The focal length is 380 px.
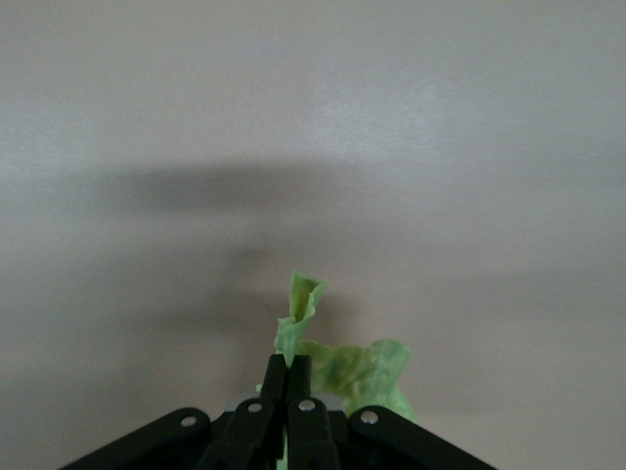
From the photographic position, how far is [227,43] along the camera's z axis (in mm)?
223

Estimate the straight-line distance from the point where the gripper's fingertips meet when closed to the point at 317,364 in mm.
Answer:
12

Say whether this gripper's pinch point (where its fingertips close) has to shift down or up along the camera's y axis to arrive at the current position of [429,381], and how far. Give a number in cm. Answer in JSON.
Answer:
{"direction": "down", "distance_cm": 4.1}

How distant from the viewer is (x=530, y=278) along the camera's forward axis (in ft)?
0.819

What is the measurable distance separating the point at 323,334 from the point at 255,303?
0.050 meters

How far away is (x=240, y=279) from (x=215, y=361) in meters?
0.062

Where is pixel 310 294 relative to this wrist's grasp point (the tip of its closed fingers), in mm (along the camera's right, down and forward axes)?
(9, -34, 3)

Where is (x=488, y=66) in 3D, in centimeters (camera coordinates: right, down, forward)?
(10.4, -10.2, 22.5)

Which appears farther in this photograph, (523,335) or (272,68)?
(523,335)

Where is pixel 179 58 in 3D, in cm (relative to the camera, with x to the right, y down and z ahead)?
(-8.1, -10.6, 22.4)

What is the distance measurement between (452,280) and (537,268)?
0.187 feet

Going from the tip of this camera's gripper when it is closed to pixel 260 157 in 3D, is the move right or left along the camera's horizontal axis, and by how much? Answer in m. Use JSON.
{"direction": "left", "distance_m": 0.023}

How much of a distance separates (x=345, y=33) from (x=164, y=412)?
27.8 centimetres

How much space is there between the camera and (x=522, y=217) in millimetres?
242

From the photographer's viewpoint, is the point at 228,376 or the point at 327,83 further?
the point at 228,376

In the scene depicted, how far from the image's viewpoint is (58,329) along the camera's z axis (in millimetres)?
255

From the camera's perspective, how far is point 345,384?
169 mm

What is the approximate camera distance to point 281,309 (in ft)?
0.830

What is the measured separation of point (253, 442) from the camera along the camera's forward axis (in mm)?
96

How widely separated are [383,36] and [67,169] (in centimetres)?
21.1

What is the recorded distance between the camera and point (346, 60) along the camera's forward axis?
225 mm

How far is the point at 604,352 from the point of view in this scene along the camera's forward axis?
0.259 m

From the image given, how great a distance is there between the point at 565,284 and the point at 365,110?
0.176m

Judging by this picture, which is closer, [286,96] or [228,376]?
[286,96]

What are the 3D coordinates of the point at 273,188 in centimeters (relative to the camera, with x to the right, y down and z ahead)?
(-2.6, -3.0, 23.8)
